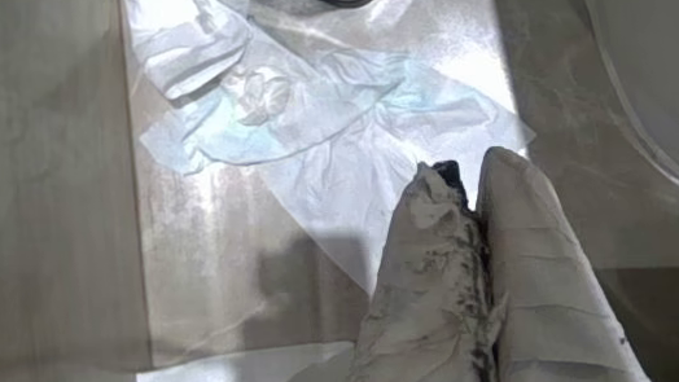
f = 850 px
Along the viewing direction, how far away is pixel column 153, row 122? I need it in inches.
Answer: 25.5 in
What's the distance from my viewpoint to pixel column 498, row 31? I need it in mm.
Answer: 634 mm
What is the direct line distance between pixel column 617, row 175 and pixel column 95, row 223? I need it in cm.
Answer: 37.4 cm
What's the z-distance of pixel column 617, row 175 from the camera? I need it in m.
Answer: 0.626 m
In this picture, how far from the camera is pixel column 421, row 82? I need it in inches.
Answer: 25.0 in
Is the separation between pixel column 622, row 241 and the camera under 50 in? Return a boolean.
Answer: true
